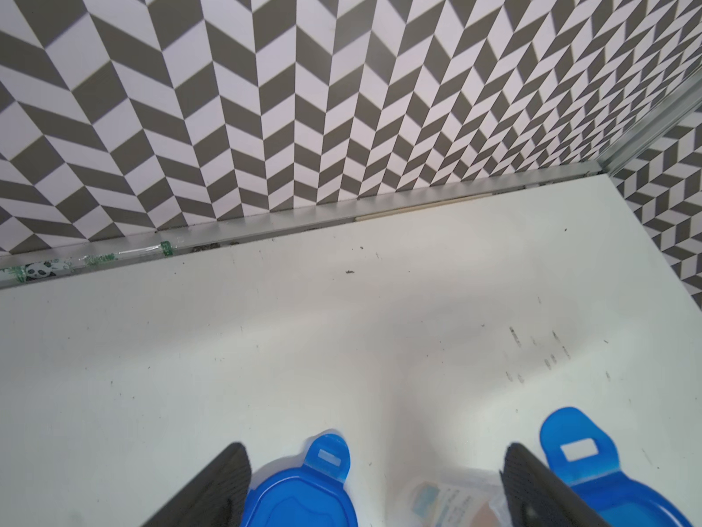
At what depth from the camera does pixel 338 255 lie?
0.308 meters

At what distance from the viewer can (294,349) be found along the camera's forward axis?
0.256 meters

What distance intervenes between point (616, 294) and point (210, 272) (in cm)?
47.2

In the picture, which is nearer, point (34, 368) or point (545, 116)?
point (34, 368)

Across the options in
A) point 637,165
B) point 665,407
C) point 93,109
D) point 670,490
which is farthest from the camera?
point 637,165

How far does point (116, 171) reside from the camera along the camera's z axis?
229 mm

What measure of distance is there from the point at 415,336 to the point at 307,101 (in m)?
0.210

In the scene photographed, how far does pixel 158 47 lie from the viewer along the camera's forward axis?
17.9 centimetres

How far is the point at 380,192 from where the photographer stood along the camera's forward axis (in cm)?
35.8

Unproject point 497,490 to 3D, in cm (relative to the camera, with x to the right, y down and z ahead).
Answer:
(8.2, 12.0, 15.8)

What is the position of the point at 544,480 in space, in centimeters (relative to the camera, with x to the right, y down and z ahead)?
(4.8, 5.0, 6.8)

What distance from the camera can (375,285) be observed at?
30.0 centimetres

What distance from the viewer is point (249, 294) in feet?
0.893

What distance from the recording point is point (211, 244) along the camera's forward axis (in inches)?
11.56

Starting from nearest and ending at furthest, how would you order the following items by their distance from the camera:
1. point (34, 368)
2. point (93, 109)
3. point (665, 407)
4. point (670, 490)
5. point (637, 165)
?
point (93, 109), point (34, 368), point (670, 490), point (665, 407), point (637, 165)

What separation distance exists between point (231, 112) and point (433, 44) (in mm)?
160

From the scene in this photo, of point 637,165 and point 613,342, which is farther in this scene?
point 637,165

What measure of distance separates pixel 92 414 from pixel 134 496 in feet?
0.199

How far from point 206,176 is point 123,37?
0.320 ft

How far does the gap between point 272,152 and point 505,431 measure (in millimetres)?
310

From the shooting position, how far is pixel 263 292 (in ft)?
0.904

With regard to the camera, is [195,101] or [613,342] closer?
[195,101]

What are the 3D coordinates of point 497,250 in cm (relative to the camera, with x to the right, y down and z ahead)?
(17.8, -1.4, 35.5)
